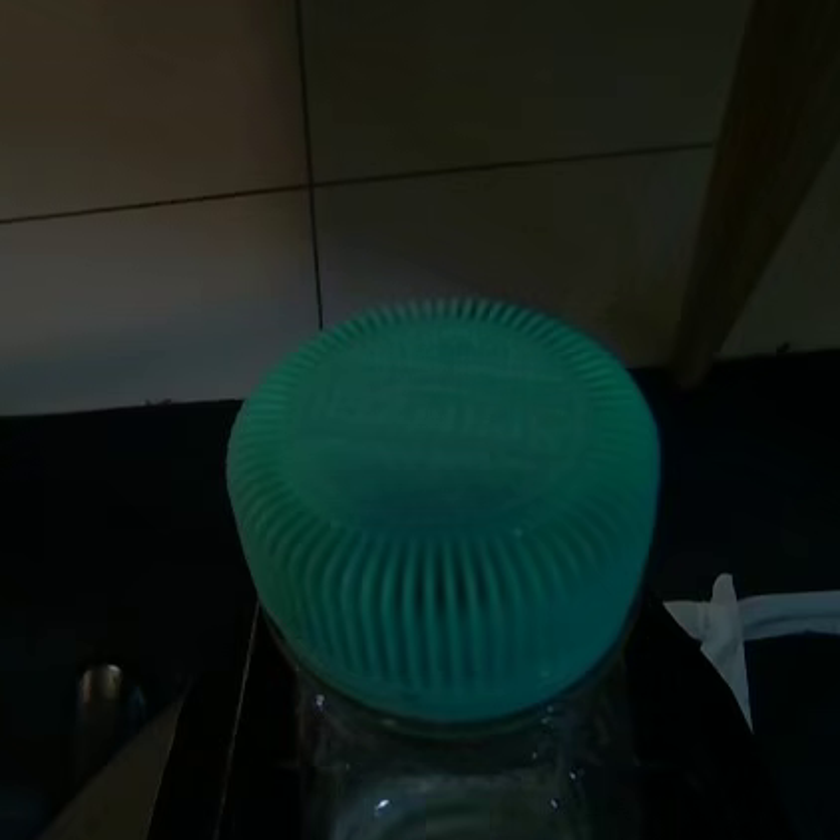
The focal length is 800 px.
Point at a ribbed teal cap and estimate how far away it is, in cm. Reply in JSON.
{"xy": [444, 468], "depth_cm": 6.9}
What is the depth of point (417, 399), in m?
0.070
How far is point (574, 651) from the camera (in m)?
0.063
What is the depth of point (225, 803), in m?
0.066
